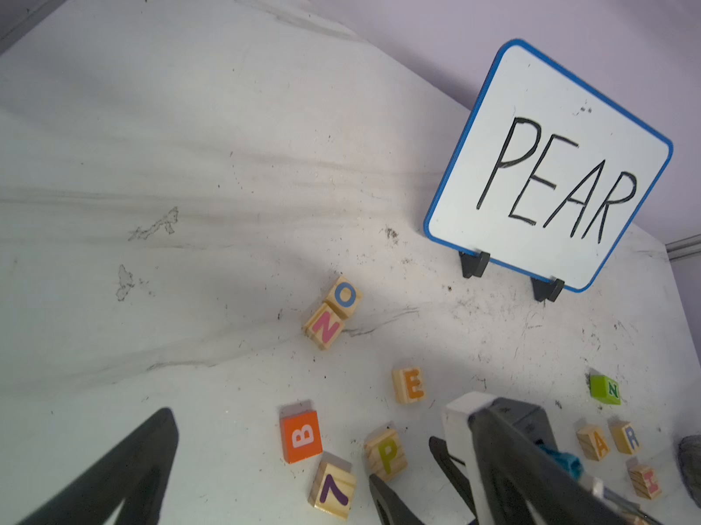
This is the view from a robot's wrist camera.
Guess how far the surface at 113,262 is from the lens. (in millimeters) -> 226 mm.
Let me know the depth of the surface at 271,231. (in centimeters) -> 29.8 cm.
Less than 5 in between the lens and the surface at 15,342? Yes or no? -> No.
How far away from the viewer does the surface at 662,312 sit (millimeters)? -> 628 mm.
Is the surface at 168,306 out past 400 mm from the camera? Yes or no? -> No.
